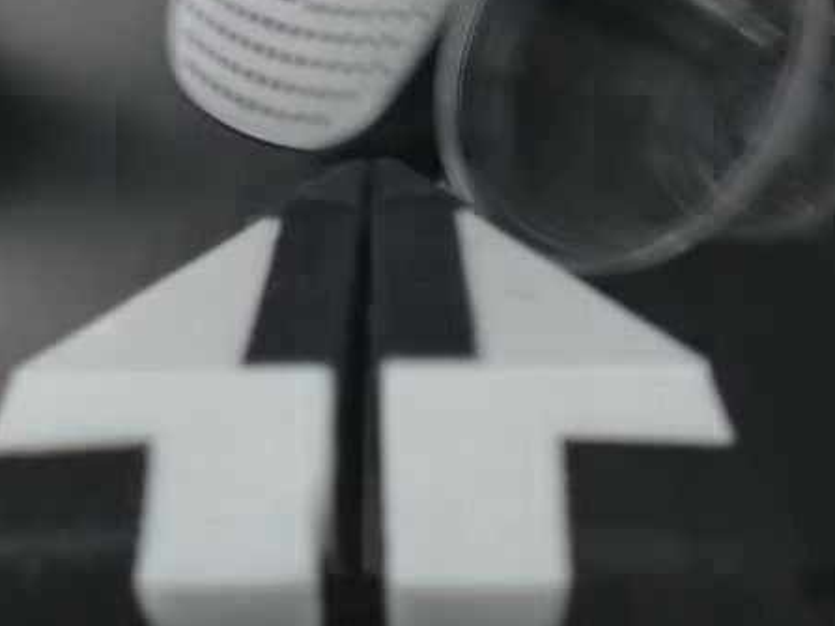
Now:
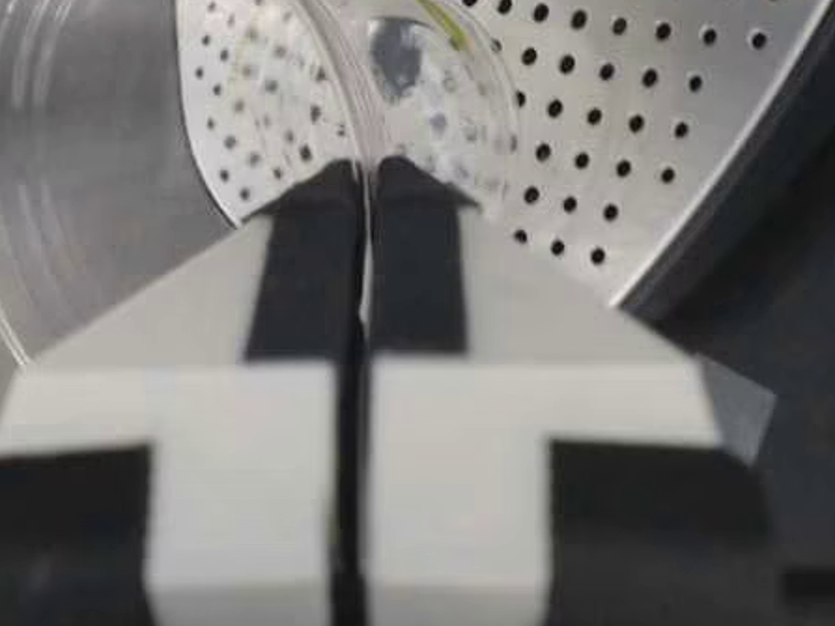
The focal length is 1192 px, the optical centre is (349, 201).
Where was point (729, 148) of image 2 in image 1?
out of view
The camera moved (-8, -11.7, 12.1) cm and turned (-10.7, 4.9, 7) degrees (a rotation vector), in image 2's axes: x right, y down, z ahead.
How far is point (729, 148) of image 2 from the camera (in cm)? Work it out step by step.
Same point in image 1: out of view, so can't triangulate
Depth ≈ 20.8 cm
